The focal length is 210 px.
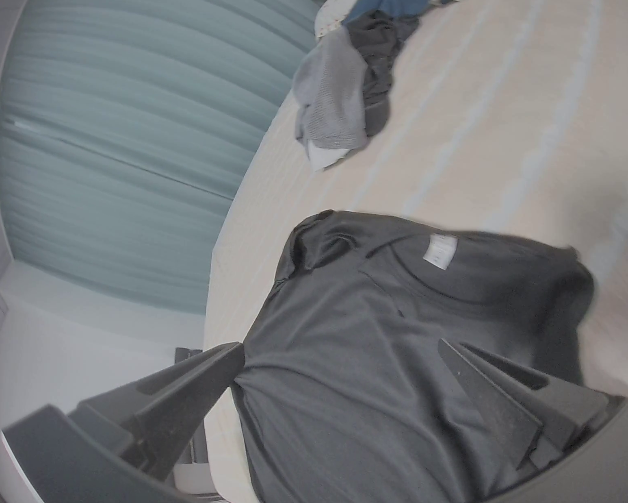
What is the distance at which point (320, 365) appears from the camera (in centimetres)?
23.5

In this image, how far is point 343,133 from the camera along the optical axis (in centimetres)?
25.0

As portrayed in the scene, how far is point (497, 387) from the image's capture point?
0.05m

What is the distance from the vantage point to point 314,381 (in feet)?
0.77

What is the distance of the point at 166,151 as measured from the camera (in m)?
1.23

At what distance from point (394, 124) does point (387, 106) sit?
0.124ft

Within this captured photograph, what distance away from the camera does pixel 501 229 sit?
116 millimetres

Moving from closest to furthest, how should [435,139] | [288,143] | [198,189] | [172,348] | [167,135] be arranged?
[435,139], [288,143], [167,135], [198,189], [172,348]

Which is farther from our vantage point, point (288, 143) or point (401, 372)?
point (288, 143)

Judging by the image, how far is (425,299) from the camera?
0.15m

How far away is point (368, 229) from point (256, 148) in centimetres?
145.1

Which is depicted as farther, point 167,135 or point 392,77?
point 167,135

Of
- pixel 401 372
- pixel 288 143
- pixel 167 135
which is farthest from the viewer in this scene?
pixel 167 135

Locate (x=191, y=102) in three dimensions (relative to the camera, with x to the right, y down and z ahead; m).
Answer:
(-0.807, -0.932, 1.073)

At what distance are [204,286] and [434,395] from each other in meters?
2.46

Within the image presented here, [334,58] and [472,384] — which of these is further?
[334,58]

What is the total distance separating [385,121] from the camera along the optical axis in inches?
9.67

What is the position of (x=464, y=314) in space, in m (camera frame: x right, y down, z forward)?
(0.105, 0.046, 0.125)

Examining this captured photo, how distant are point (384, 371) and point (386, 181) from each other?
195 millimetres

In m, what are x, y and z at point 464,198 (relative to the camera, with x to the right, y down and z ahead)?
(0.124, -0.043, 0.145)

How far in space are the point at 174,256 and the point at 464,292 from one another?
2.24 meters

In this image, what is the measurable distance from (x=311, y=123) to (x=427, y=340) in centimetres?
28.3

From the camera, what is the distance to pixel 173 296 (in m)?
2.20
